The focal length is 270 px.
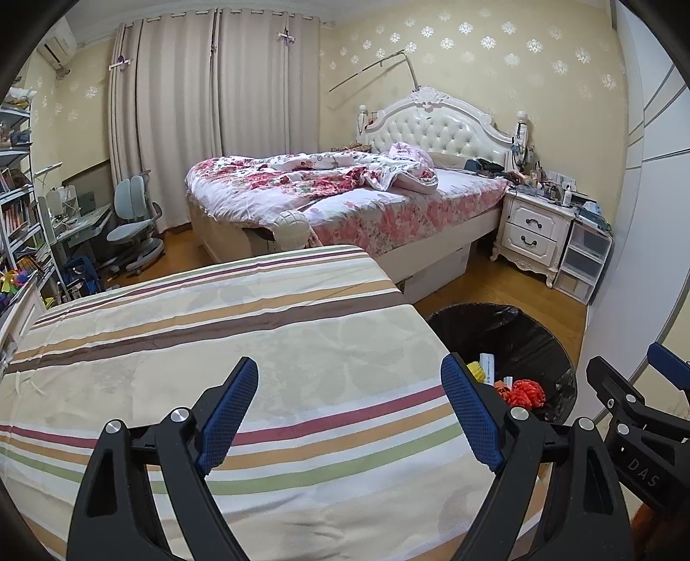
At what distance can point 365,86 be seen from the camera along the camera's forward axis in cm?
239.3

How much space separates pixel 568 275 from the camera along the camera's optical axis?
134.1cm

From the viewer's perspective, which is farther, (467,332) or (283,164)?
(283,164)

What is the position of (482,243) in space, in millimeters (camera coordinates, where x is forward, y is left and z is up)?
(1847, -1041, 364)

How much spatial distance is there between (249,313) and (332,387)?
147mm

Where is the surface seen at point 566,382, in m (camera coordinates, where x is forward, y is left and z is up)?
(0.276, -0.323, -0.138)

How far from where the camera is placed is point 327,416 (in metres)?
0.192

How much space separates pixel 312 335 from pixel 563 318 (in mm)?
1611

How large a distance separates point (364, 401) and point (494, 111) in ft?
7.864

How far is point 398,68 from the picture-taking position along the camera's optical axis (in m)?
1.989

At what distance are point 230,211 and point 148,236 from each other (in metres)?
1.881

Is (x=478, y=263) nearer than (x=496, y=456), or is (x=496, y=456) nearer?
(x=496, y=456)

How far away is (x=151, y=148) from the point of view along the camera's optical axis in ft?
5.704

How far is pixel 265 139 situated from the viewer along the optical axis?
2.515m

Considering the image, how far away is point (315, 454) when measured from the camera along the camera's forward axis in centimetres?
16.4

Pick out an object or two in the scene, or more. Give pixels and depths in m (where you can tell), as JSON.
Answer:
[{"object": "orange net", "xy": [526, 393]}, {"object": "bookshelf", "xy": [17, 207]}, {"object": "bin", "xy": [531, 337], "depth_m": 0.378}, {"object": "striped cloth", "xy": [259, 345], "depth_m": 0.257}]

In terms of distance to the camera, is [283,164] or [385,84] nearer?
[283,164]

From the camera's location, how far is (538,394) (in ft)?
0.970
